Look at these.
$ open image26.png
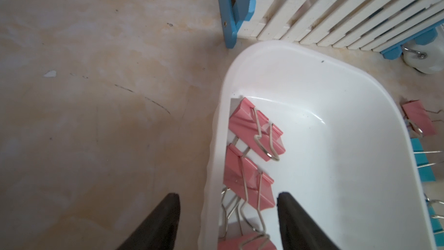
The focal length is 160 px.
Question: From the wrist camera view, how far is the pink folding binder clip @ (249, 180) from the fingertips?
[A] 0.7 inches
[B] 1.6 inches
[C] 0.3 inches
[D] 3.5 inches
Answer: [B]

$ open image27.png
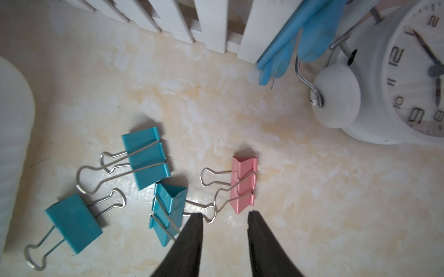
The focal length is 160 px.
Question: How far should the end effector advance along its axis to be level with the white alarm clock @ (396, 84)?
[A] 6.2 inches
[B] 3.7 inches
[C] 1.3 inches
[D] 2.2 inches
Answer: [D]

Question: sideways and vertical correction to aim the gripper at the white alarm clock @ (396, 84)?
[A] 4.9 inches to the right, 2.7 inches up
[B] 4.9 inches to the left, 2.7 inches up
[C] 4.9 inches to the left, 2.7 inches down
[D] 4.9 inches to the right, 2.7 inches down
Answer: [A]

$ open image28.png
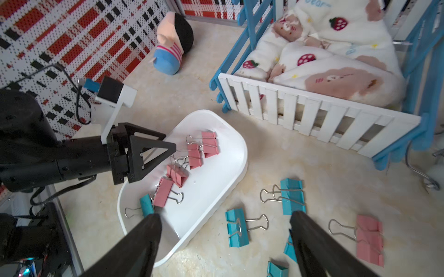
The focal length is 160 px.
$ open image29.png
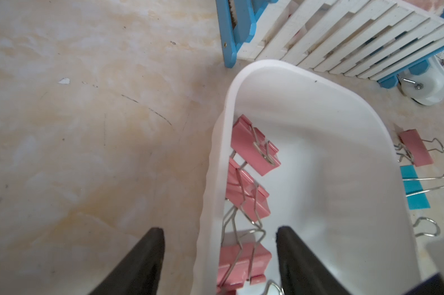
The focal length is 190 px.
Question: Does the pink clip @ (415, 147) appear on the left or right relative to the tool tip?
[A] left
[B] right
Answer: [B]

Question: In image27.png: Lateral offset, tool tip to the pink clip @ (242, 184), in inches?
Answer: 0.7 inches to the right.

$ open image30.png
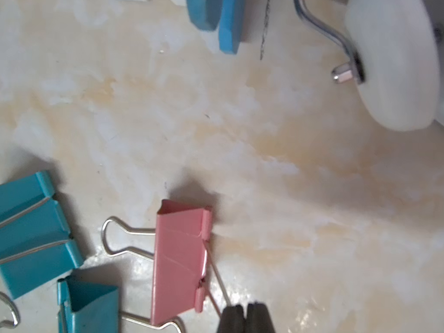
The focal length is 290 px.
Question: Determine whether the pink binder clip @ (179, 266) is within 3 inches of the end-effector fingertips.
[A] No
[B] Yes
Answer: [B]

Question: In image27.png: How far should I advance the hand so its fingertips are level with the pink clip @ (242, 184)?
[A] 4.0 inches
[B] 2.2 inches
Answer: [B]

